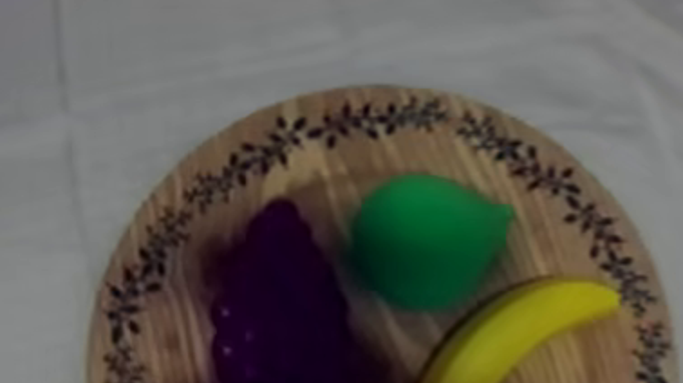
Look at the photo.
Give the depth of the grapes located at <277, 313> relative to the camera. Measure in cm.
The camera is 30.1 centimeters from the grapes located at <277, 313>.
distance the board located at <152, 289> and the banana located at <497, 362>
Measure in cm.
Straight line: 17.2 centimeters.
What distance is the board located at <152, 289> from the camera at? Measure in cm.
The camera is 33.2 centimeters from the board located at <152, 289>.
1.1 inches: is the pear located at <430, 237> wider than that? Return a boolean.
True
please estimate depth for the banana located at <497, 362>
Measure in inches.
Depth: 12.7 inches.
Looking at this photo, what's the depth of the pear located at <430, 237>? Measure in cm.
31.2 centimeters, roughly.
